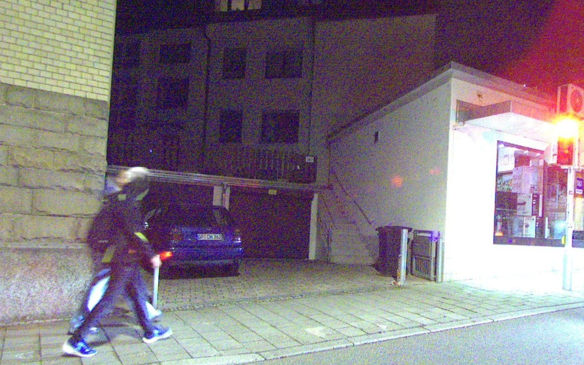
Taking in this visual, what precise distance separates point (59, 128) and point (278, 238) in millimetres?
8587

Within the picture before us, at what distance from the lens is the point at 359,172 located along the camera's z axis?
13467 mm

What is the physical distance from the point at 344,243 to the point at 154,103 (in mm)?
11918

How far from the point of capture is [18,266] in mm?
5165

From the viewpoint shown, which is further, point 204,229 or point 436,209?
point 436,209

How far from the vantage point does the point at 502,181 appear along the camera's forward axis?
473 inches

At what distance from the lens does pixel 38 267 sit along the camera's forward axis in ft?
17.2

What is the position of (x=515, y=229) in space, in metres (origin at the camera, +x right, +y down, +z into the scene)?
(5.62, 1.14, 10.85)

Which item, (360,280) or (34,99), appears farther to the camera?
(360,280)

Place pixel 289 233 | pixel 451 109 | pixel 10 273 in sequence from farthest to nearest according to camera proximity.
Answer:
pixel 289 233 → pixel 451 109 → pixel 10 273

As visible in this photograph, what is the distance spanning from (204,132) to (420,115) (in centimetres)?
1168

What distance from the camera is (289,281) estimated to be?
26.2 ft

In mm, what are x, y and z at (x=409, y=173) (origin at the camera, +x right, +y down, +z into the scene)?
(2800, -195, 10369)

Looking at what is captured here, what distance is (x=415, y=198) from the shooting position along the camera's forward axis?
32.7 feet

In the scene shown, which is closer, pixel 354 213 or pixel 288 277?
pixel 288 277

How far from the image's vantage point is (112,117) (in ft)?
70.5

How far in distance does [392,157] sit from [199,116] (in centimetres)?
1066

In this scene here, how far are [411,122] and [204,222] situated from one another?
5.30m

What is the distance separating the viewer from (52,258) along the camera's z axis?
17.5ft

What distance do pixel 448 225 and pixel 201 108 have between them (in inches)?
533

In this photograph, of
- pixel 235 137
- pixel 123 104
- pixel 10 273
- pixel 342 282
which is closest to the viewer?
pixel 10 273

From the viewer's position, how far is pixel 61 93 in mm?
5553

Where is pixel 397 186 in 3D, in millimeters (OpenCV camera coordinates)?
(2640, 102, 10875)
